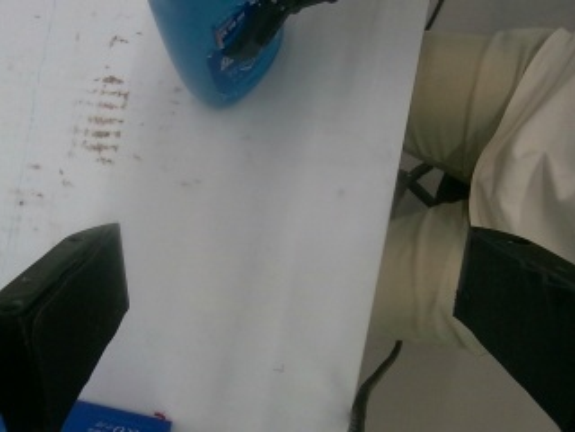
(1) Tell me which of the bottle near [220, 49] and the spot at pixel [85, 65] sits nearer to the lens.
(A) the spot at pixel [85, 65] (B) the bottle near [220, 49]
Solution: (B)
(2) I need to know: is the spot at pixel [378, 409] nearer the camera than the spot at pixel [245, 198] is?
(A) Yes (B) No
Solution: (B)
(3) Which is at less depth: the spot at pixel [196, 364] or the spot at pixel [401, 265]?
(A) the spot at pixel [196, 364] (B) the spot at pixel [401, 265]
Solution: (A)
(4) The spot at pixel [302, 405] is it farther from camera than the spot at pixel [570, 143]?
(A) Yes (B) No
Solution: (B)
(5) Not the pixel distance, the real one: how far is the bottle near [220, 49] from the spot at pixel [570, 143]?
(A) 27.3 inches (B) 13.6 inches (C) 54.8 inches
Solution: (B)
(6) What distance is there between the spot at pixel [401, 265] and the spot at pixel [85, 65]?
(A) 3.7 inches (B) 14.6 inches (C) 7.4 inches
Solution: (B)
